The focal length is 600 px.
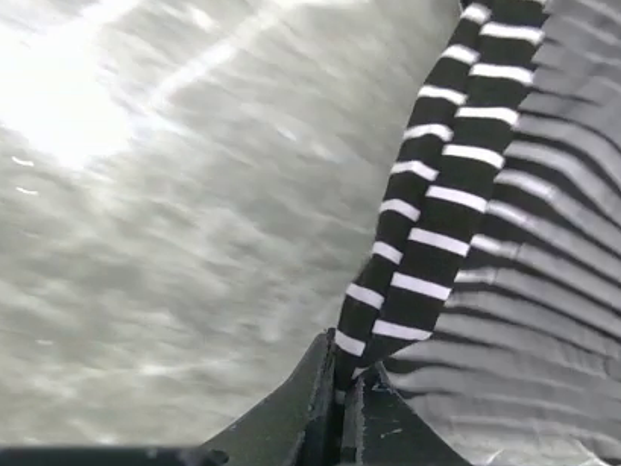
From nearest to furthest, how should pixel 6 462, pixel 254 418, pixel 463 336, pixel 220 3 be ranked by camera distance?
pixel 6 462 → pixel 254 418 → pixel 220 3 → pixel 463 336

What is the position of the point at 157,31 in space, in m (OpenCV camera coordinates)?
(-0.051, -0.068, 0.213)

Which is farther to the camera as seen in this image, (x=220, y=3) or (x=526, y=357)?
(x=526, y=357)

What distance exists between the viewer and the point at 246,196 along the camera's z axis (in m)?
0.232

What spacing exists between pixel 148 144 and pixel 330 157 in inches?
2.60

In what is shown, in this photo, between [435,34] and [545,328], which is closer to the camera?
[435,34]

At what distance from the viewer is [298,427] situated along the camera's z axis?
8.7cm

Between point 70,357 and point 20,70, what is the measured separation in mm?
109

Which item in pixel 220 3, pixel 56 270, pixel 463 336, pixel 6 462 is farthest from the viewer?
pixel 463 336

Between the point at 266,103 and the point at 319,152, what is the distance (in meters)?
0.026

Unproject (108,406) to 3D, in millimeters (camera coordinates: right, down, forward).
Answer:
(-84, 73, 253)

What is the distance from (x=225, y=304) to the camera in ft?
0.800

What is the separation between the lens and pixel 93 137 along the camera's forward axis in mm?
221

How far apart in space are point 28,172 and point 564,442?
267mm

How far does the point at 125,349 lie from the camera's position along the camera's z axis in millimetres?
246

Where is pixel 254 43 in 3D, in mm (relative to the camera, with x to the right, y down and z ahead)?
(-19, -66, 217)

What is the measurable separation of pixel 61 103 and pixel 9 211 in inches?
1.74

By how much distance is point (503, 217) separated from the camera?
24.0cm

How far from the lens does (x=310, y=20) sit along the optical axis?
0.708 feet

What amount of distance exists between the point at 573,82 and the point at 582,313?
0.103 m

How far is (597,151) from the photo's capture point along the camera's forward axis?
0.236 m

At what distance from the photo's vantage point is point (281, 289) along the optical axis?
0.244 m

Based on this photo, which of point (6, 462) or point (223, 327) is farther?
point (223, 327)
